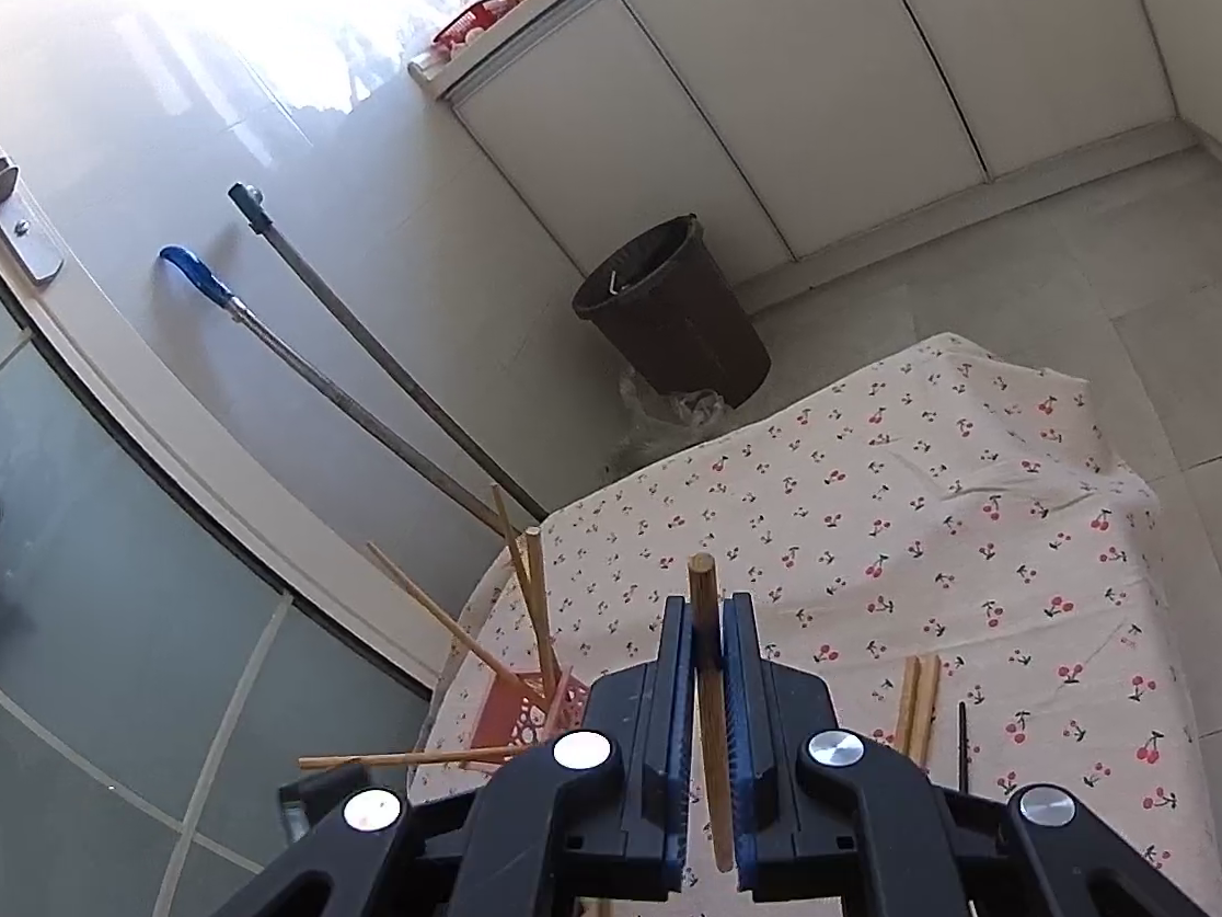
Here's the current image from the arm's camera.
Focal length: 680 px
> vertically in the picture, does the cherry-print cloth at column 948, row 503 go down or up to reach the dark bin at column 663, row 300?
Up.
> Getting the dark bin at column 663, row 300 to the cherry-print cloth at column 948, row 503 means moving it which way on screen, right or left?
Right.
> Is the dark bin at column 663, row 300 wider than 100 millimetres across? Answer yes or no.
Yes.
> To get the dark bin at column 663, row 300 over to the cherry-print cloth at column 948, row 503, would it have to move closer to the camera or farther from the camera?
Closer.
